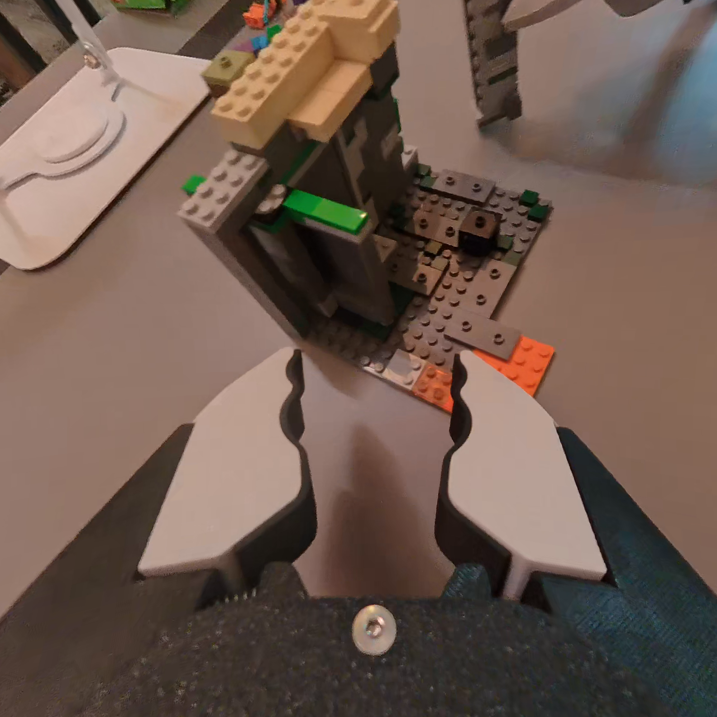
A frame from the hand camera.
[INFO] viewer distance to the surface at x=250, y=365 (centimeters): 20.1
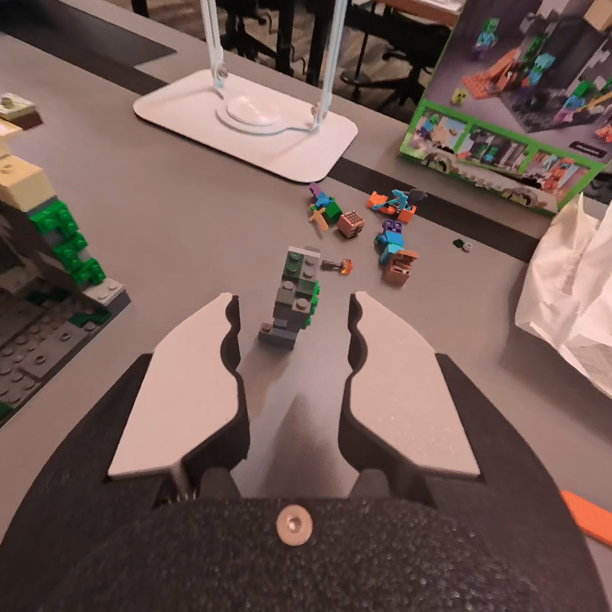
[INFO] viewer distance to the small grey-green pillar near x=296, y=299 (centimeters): 13.7
